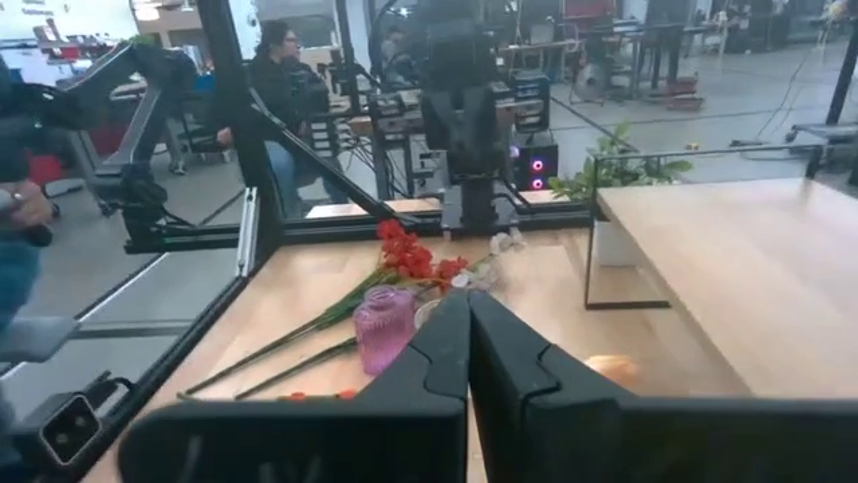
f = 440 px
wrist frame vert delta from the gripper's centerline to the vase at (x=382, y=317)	0.16 metres down
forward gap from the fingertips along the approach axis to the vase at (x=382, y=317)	0.26 metres
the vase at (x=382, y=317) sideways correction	0.05 metres left
